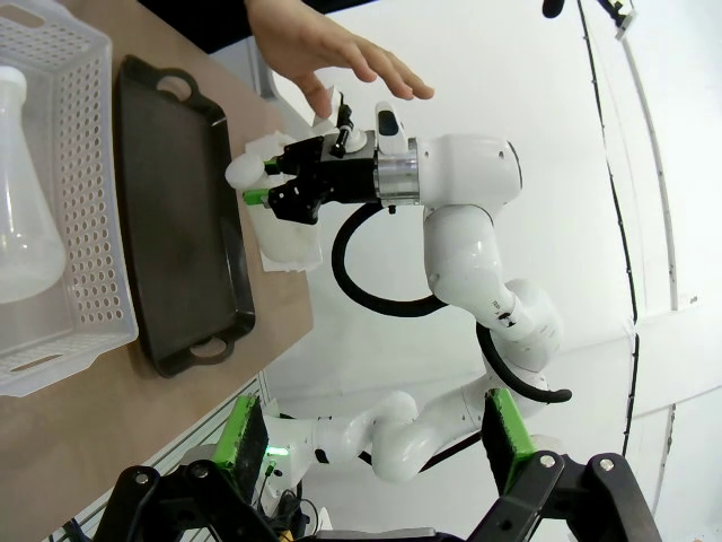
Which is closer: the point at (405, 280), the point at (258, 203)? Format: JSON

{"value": "point at (258, 203)"}

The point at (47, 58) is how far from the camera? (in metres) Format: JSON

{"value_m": 0.26}

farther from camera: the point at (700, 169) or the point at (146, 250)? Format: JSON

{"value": "point at (700, 169)"}

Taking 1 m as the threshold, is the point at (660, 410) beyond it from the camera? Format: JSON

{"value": true}

